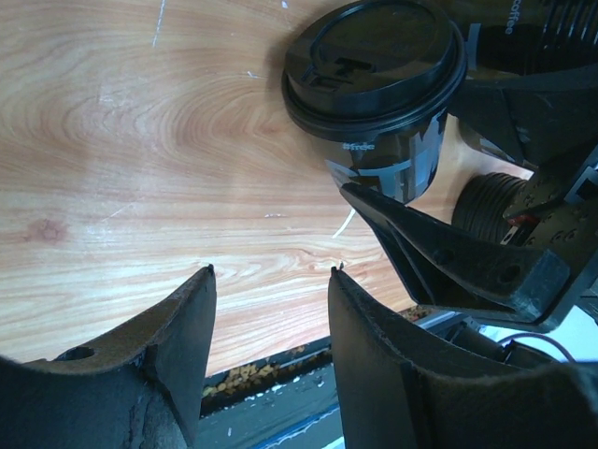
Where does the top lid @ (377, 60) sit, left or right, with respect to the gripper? Relative to my fingers, the top lid @ (377, 60) is on my right.
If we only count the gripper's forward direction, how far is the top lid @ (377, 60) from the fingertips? Along the tool axis, the top lid @ (377, 60) sits beyond the tool tip by 9.9 cm.
